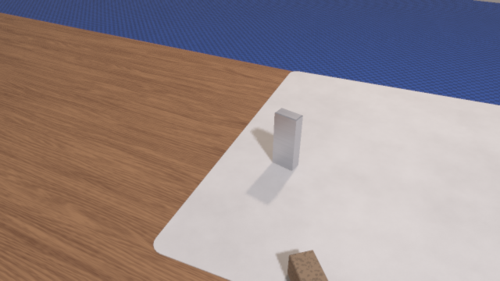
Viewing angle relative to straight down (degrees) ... 56 deg
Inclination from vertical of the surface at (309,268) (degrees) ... 90 deg
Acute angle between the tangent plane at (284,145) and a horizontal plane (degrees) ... 90 deg
